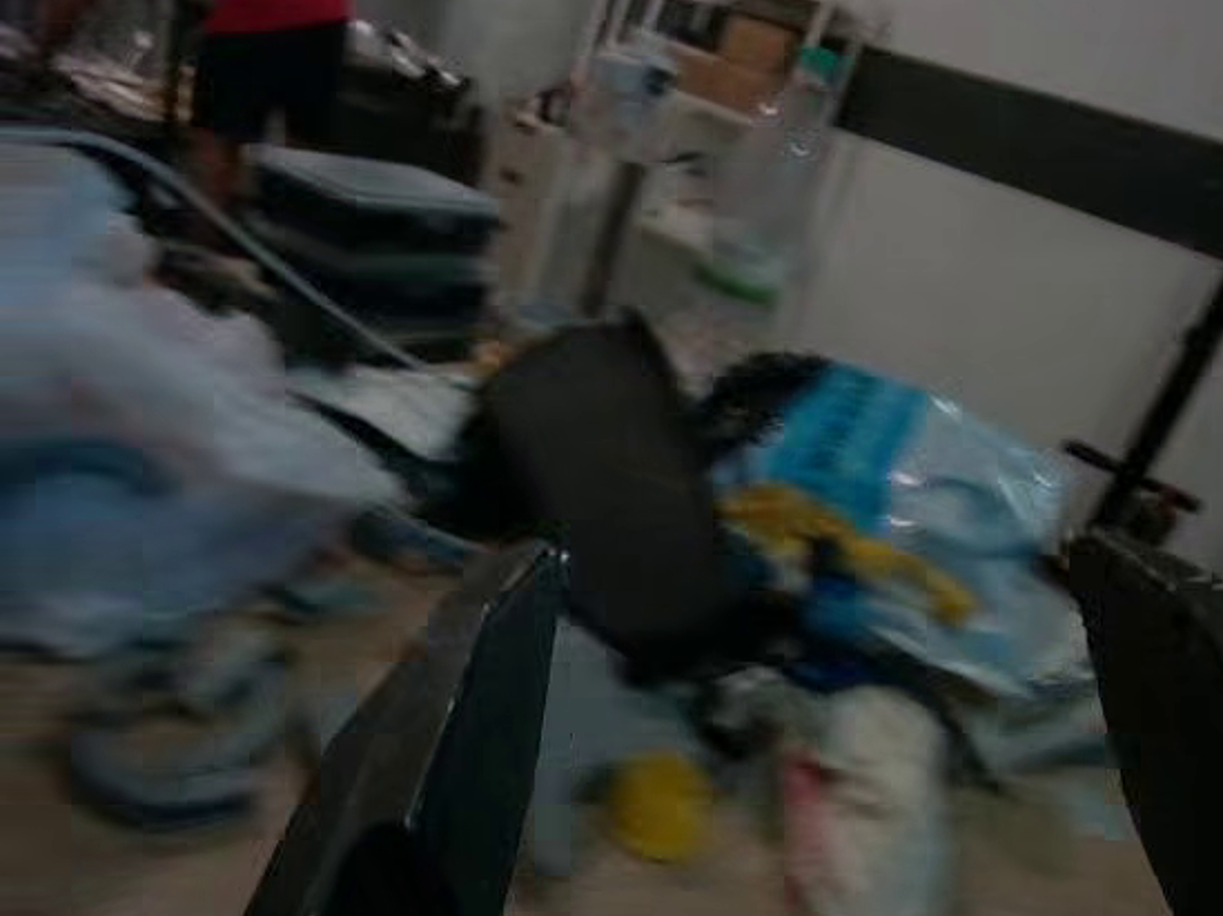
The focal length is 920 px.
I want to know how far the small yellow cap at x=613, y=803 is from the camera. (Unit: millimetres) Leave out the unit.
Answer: 293
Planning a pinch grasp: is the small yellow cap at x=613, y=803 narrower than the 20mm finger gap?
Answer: no
